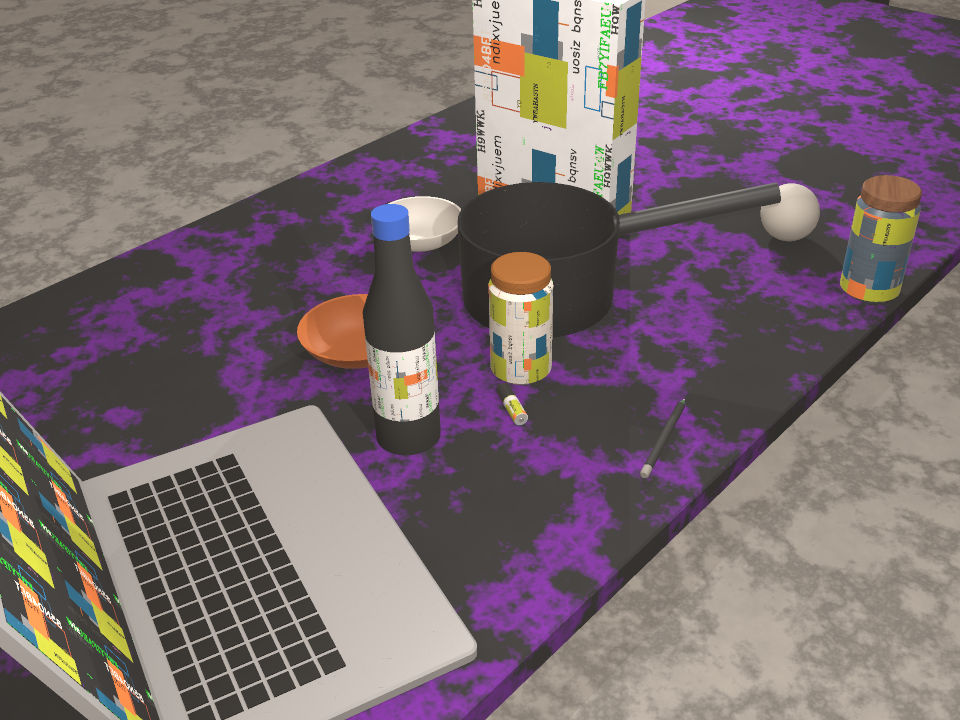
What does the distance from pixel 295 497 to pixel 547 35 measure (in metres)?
0.581

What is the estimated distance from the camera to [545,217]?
3.914 ft

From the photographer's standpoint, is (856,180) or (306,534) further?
(856,180)

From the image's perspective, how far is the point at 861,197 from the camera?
1086 mm

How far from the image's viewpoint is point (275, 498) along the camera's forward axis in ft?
2.932

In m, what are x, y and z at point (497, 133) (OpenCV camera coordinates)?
(0.021, -0.271, 1.257)

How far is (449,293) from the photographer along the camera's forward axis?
1168 mm

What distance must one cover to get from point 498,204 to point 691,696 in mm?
828

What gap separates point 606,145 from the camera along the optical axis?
3.851 feet

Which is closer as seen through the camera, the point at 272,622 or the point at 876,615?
the point at 272,622

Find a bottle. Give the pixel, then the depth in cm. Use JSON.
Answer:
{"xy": [400, 341], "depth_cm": 87.7}

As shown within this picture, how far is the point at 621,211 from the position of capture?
1.248 meters

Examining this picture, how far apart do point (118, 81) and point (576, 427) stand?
3.096m

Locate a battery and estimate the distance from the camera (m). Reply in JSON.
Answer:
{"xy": [512, 404], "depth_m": 0.985}

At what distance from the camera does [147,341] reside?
3.634 feet

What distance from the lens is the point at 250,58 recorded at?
3.733 m

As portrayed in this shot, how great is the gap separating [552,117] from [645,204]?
0.639ft

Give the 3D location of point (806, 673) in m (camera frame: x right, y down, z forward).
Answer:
(0.492, 0.472, 1.585)
